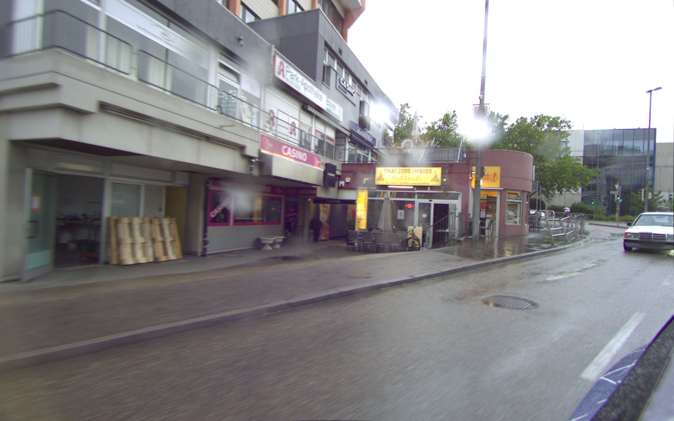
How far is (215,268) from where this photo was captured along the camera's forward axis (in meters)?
9.62

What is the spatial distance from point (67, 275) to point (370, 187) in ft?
39.8

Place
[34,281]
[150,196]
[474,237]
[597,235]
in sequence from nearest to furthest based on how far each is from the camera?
[34,281] < [150,196] < [474,237] < [597,235]

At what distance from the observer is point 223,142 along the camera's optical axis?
9.59m

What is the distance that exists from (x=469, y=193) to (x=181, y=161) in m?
11.6

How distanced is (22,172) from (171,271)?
11.7ft

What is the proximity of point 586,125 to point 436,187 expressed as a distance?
60649mm

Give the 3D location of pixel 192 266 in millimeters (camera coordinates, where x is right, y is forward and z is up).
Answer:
(-3870, 9624, -1602)

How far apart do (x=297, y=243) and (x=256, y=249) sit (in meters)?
3.46

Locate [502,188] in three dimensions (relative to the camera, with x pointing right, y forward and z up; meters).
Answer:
(7.46, 15.32, 0.78)

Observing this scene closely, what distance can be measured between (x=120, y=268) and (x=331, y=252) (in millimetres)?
7762

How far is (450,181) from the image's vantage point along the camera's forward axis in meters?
15.2

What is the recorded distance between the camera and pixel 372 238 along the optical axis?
14541 mm

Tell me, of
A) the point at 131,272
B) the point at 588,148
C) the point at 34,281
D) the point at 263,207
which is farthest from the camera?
the point at 588,148

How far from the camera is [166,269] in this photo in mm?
9016

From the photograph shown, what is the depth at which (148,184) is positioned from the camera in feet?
32.9

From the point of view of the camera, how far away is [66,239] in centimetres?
1207

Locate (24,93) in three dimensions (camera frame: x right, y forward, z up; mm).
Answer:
(-5503, 6213, 1944)

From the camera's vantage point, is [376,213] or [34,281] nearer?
[34,281]

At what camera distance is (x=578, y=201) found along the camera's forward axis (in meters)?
60.0

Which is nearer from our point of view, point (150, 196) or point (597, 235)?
point (150, 196)

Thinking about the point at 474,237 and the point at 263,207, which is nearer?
the point at 474,237

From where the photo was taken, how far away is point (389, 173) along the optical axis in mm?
16286
